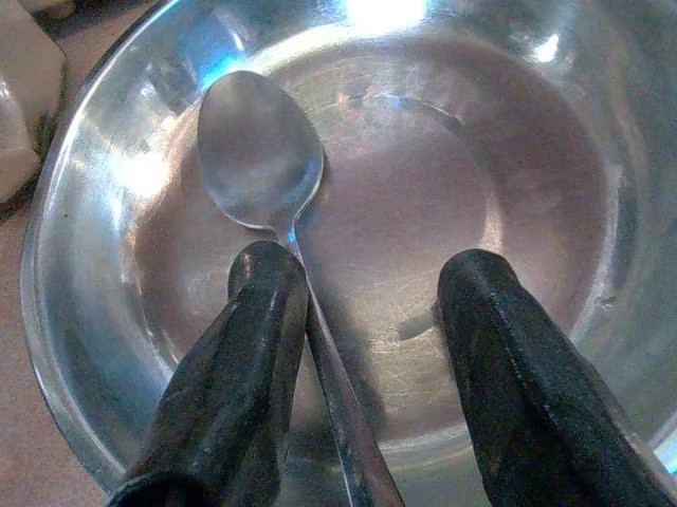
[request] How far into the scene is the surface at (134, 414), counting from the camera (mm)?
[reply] 106 mm
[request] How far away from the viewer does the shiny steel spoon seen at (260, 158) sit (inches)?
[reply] 5.3 in
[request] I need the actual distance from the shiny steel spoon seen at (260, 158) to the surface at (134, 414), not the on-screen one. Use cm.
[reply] 8.0 cm
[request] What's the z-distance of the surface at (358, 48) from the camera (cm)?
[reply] 14.6 cm
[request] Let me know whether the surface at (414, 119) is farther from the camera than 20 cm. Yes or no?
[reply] No
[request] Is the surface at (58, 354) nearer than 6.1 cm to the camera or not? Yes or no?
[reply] No
